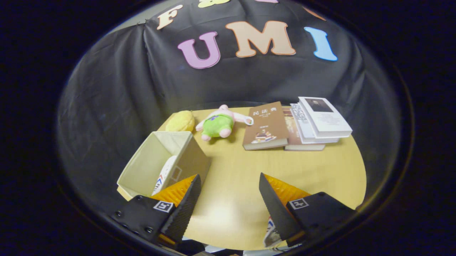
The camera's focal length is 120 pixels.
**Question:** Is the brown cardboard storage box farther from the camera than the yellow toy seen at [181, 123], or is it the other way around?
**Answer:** the yellow toy

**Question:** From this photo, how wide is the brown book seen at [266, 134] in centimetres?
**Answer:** around 16.7 cm

